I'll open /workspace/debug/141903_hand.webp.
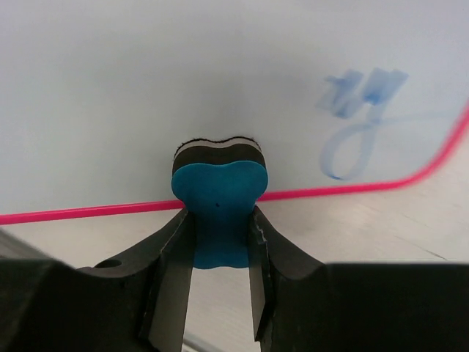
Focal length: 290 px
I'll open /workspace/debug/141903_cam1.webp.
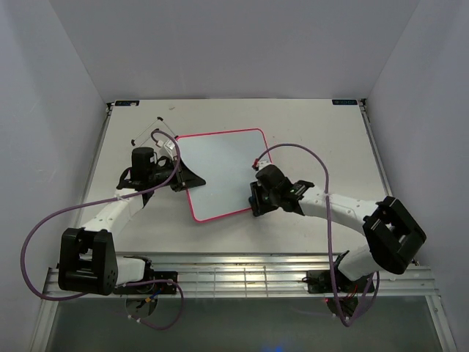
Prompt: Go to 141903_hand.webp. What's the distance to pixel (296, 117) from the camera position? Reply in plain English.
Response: The distance between the lens and pixel (296, 117) is 170 mm.

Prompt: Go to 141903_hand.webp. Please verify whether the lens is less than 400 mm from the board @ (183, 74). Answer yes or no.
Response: Yes

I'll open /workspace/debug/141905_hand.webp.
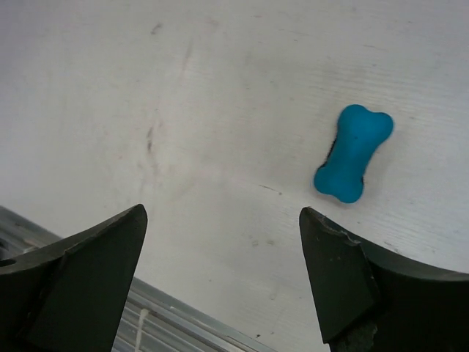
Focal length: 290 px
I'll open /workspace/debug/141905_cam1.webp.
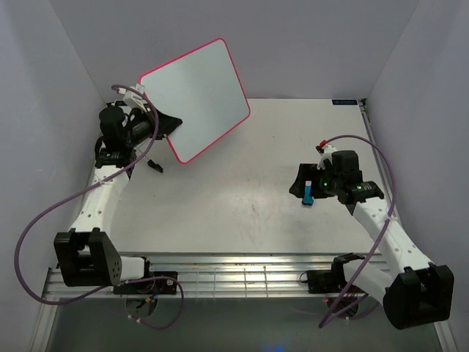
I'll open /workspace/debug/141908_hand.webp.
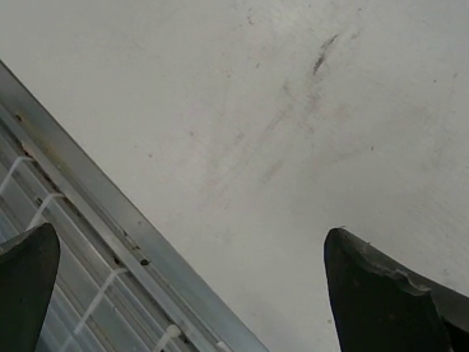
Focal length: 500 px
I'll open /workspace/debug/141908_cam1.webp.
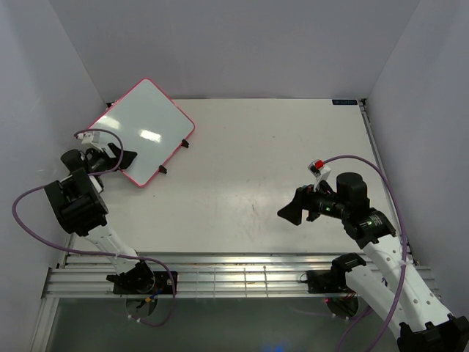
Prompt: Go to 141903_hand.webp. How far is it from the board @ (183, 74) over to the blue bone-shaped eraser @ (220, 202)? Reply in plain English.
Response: The 3D distance between the board @ (183, 74) and the blue bone-shaped eraser @ (220, 202) comes to 95 mm.

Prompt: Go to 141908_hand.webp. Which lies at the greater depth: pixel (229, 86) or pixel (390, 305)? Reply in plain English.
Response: Between pixel (229, 86) and pixel (390, 305), the more distant from the lens is pixel (229, 86).

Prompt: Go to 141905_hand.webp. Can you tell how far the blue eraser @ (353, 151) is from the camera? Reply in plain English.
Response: The image puts the blue eraser @ (353, 151) at a depth of 215 mm.

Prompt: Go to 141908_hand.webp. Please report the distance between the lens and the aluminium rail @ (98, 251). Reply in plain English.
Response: Relative to the camera, the aluminium rail @ (98, 251) sits at a depth of 386 mm.

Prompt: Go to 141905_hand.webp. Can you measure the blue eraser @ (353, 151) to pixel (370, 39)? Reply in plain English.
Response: The blue eraser @ (353, 151) and pixel (370, 39) sit about 89 mm from each other.

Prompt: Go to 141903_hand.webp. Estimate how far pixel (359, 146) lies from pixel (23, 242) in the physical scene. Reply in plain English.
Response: From pixel (23, 242) to pixel (359, 146) it is 283 mm.

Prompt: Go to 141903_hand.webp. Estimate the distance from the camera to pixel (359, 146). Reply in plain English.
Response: Pixel (359, 146) lies at roughly 167 mm from the camera.

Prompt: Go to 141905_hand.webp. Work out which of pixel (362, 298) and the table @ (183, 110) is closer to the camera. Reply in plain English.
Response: For pixel (362, 298) versus the table @ (183, 110), closer to the camera is pixel (362, 298).

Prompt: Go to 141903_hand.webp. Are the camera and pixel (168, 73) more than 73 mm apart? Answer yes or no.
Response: Yes

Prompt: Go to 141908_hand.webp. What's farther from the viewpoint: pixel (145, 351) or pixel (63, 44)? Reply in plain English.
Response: Depth comparison of pixel (145, 351) and pixel (63, 44): the farther is pixel (63, 44).

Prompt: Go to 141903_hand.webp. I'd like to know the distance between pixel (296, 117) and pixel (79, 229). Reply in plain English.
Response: Between pixel (296, 117) and pixel (79, 229), the distance is 190 mm.

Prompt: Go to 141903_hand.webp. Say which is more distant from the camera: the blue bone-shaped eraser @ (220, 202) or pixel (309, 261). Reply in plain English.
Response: Of the blue bone-shaped eraser @ (220, 202) and pixel (309, 261), the camera is farther from the blue bone-shaped eraser @ (220, 202).

